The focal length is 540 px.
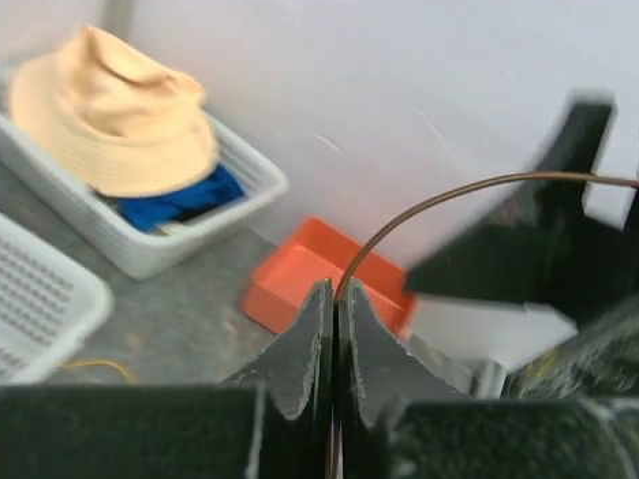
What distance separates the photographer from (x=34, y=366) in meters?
0.412

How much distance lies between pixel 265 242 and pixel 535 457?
2.514 ft

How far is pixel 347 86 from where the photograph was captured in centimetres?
69.3

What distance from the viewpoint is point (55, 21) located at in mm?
709

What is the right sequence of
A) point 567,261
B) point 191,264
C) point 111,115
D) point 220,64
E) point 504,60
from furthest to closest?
point 220,64 > point 191,264 > point 111,115 > point 504,60 > point 567,261

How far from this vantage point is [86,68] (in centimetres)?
68.2

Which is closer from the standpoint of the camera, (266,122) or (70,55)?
(70,55)

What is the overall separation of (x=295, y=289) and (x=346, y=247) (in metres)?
0.102

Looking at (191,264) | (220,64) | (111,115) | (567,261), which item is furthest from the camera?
(220,64)

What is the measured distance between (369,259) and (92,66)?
45.1 centimetres

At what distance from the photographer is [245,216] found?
667 mm

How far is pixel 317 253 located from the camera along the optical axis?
0.800 metres

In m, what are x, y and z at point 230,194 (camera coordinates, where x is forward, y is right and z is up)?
(0.727, -0.120, 0.061)

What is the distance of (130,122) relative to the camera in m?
0.648

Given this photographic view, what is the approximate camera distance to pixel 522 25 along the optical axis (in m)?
0.573

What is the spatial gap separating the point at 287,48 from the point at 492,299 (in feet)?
1.839

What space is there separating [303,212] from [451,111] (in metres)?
0.270

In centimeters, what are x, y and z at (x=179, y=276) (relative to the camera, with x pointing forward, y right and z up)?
(67.8, -17.5, -4.6)

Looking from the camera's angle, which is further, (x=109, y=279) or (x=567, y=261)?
(x=109, y=279)

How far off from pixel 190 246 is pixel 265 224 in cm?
18.9

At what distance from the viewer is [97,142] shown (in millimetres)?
618

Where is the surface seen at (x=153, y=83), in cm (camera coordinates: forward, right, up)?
(71.4, -22.0, 20.7)

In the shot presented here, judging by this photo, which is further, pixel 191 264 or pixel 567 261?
pixel 191 264
